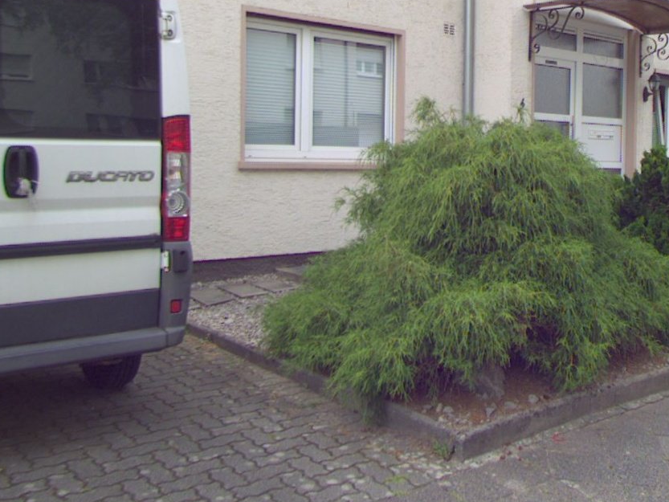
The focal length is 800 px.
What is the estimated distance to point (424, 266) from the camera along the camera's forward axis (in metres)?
4.22

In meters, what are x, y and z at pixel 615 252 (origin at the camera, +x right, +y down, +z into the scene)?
(1.80, 0.02, 4.94)

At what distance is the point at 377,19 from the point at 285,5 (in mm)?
1095

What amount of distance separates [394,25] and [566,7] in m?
2.17

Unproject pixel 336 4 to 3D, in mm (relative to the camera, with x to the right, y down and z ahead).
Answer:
(31, -2383, 7885)

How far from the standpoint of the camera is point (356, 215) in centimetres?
522

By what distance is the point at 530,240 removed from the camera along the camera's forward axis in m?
4.33

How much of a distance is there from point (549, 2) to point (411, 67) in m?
1.81

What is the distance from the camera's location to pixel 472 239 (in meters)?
4.49

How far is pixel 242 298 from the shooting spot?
22.4ft

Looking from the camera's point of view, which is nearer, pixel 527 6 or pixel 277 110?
pixel 277 110

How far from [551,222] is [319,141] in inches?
162

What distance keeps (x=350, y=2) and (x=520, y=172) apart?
13.4ft

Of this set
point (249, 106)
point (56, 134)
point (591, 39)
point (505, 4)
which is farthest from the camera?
point (591, 39)

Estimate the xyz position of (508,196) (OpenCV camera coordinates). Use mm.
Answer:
(1000, -298, 4472)

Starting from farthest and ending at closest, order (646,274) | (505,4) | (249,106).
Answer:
1. (505,4)
2. (249,106)
3. (646,274)

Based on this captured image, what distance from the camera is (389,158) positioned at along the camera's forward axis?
5.22m

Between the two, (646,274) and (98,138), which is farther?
(646,274)

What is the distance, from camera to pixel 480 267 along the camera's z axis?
4.39m

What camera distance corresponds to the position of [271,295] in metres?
6.91

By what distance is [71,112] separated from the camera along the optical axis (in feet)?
12.3

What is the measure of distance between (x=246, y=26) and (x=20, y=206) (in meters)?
4.23
